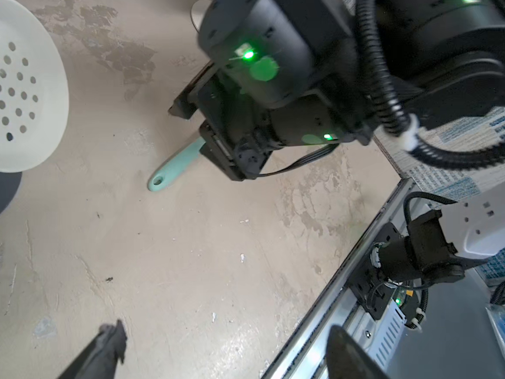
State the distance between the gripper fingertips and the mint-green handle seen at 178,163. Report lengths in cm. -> I'd put it at 28.0 centimetres.
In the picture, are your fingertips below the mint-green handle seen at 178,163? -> Yes.
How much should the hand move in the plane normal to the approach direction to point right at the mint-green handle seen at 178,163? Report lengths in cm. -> Move the gripper 5.6 centimetres to the left and 6.6 centimetres down.
